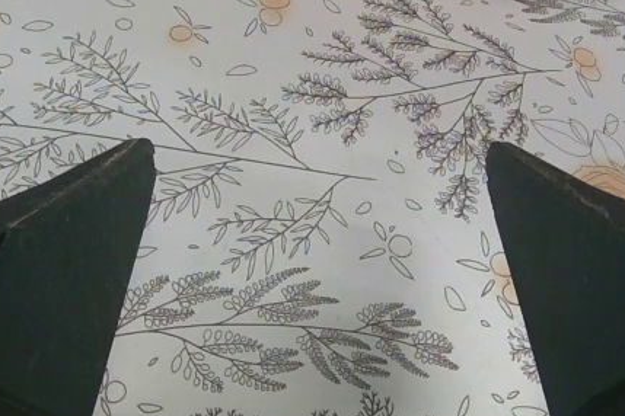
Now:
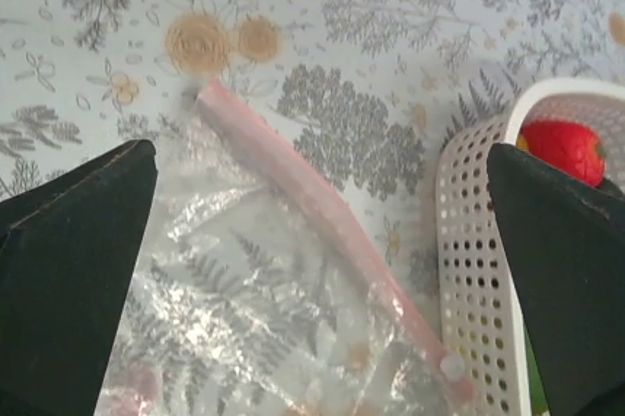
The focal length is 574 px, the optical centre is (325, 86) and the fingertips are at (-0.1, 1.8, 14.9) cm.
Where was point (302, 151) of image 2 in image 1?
out of view
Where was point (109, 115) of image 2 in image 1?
[495, 323]
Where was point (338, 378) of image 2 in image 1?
out of view
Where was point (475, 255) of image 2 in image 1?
out of view
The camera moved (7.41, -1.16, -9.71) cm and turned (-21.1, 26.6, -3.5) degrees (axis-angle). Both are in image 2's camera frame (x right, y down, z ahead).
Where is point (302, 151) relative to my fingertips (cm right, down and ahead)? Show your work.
Same point in image 1: out of view, so can't triangulate
Depth by eye ≈ 36.7 cm
Right of the camera = (x − centre x) × depth / focal length = (302 − 325) × 36.7 / 574 = -1.5 cm
Down from the camera = (y − centre y) × depth / focal length = (151 − 86) × 36.7 / 574 = 4.2 cm
From the fingertips = (right, down, depth) − fingertips = (-1.5, 4.2, 36.7) − (-0.1, 1.8, 14.9) = (-1.4, 2.4, 21.8) cm
Between the fingers? no
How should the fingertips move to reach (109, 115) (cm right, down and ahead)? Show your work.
Same point in image 1: (495, 323)
Lens distortion: small
With the camera's turn undone = (495, 323) rotated by (21.1, -26.6, 3.5) degrees = (210, 95)
Shift in x = 210 − 109 = 101 px
Pixels from centre = 210 − 325 = -115 px
Depth = (focal length × move right − pixels from centre × move ahead) / shift = (574 × 7.41 − (-115) × (-9.71)) / 101 = (4253.34 − 1116.65) / 101 = 3136.69 / 101 = 31.1 cm
Right of the camera = (x − centre x) × depth / focal length = (109 − 325) × 31.1 / 574 = -11.7 cm
Down from the camera = (y − centre y) × depth / focal length = (115 − 86) × 31.1 / 574 = 1.6 cm
From the fingertips = (right, down, depth) − fingertips = (-11.7, 1.6, 31.1) − (-0.1, 1.8, 14.9) = (-11.6, -0.2, 16.2) cm
Between the fingers? no
